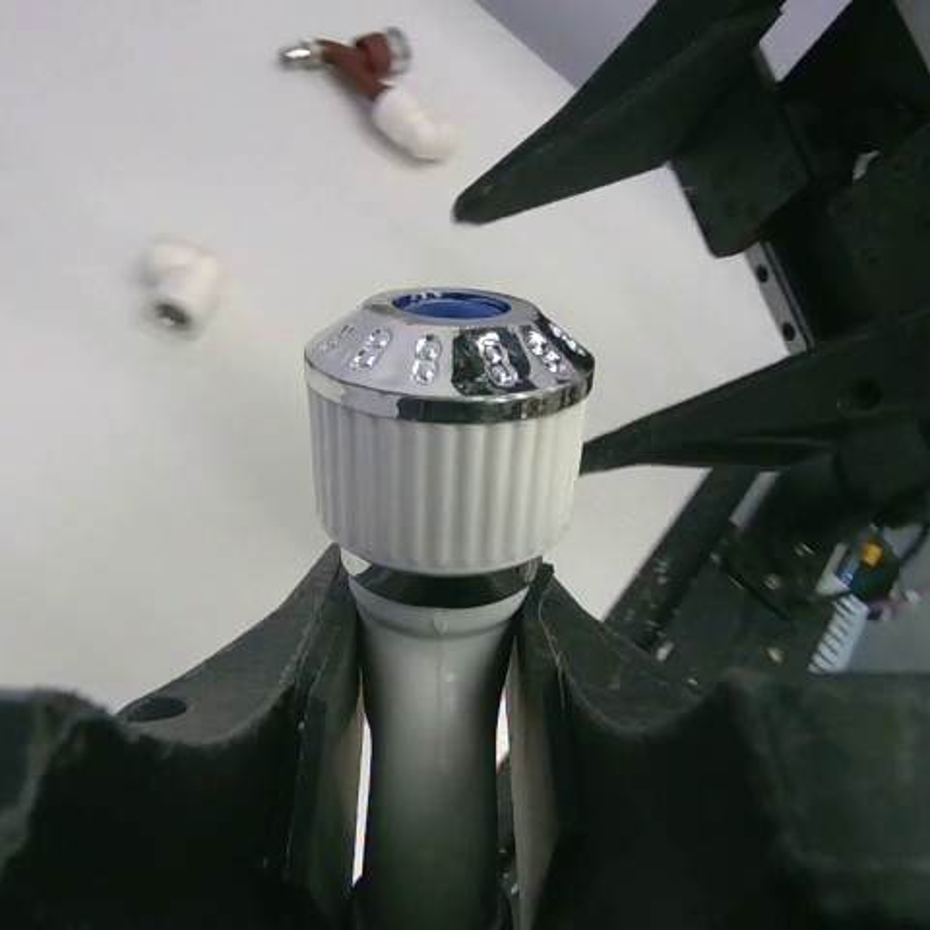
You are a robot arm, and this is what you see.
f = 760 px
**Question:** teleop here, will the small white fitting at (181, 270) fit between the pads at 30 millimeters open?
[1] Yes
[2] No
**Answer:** 2

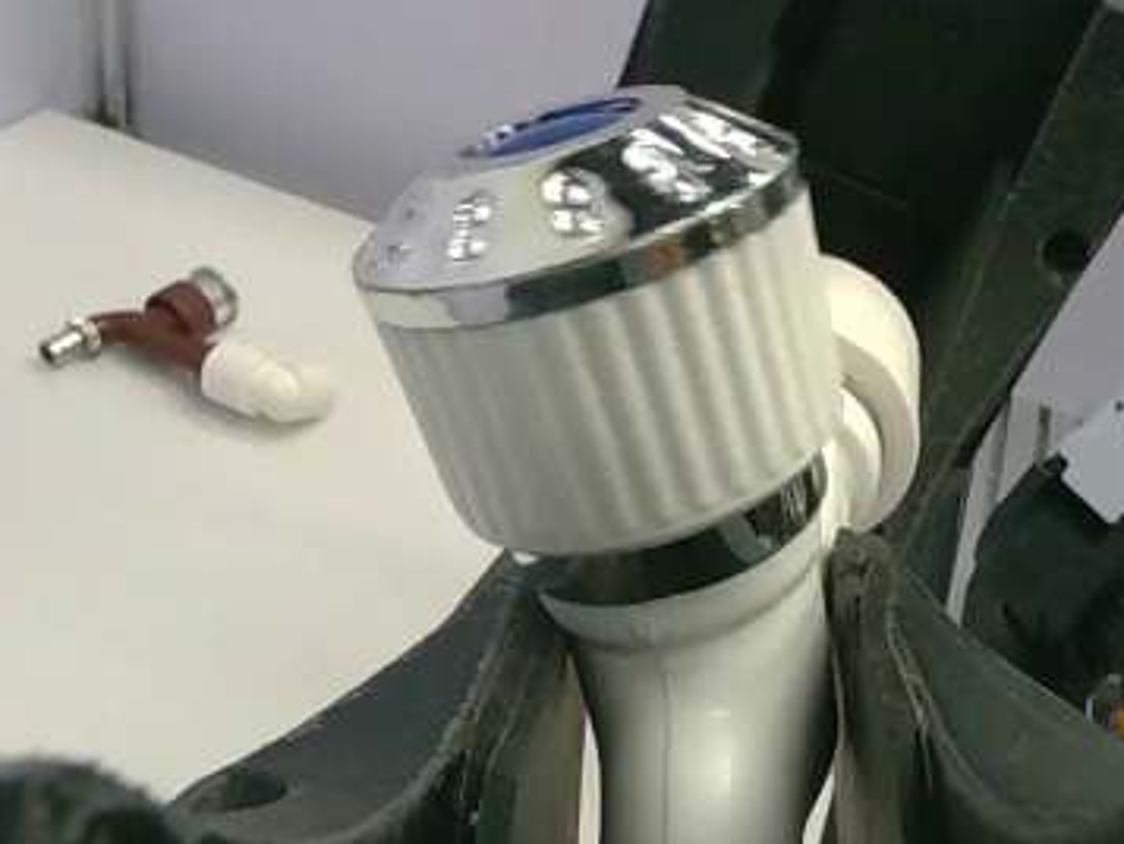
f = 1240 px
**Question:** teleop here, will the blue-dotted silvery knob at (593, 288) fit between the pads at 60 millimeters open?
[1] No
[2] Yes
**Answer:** 2

